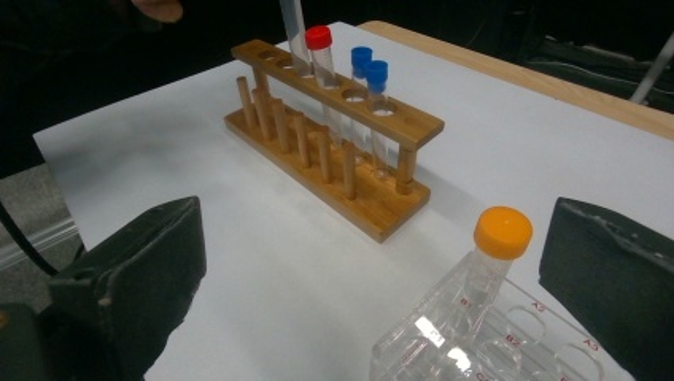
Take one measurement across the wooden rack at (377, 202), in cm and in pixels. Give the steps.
Actual size ≈ 20.5 cm
Edges: (244, 106), (427, 188)
Size in the image = √((427 − 244)² + (188 − 106)²) = 201 px
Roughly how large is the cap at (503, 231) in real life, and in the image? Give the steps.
Actual size ≈ 2.1 cm
Edges: (491, 256), (514, 210)
Size in the image = √((514 − 491)² + (256 − 210)²) = 51 px
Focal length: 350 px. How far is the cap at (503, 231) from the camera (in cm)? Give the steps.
Distance from the camera = focal length × actual size ÷ size in the image = 350 × 2.1 ÷ 51 = 14.4 cm
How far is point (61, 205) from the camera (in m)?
1.254
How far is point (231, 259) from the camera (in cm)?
27.7
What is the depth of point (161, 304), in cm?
6.8
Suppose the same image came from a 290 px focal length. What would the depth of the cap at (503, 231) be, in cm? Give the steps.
Distance from the camera = focal length × actual size ÷ size in the image = 290 × 2.1 ÷ 51 = 11.9 cm
